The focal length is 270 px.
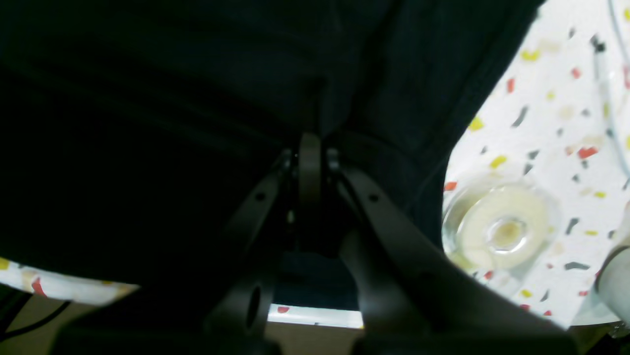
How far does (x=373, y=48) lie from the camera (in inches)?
6.00

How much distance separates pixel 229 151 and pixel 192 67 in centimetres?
5.0

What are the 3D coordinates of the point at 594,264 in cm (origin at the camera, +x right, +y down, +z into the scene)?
(23.0, 7.1, 21.9)

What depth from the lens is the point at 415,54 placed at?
15.5 centimetres

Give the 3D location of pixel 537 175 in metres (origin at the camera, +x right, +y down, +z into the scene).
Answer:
(0.157, -0.001, 0.189)

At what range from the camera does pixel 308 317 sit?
0.20 meters

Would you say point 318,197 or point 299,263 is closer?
point 318,197

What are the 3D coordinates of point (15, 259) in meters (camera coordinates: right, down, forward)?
(-0.191, 0.052, 0.168)

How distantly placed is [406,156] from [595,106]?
5.43 inches

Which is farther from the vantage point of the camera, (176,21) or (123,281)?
(123,281)

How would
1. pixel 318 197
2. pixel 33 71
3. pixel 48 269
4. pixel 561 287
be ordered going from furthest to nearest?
1. pixel 561 287
2. pixel 48 269
3. pixel 33 71
4. pixel 318 197

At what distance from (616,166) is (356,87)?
0.675ft

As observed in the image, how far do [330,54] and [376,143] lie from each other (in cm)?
5.7

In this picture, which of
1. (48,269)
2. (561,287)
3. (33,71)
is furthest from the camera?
(561,287)

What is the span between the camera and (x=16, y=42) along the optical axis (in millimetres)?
135

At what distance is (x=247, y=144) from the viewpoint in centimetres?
16.2

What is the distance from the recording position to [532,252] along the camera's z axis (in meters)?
0.21

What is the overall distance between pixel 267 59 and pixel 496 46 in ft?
0.44

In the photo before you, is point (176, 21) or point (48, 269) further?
point (48, 269)

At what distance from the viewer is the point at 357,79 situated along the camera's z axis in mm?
157

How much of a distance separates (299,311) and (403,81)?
0.565 ft

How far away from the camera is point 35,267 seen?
172 millimetres

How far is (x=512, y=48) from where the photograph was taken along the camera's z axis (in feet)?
0.52
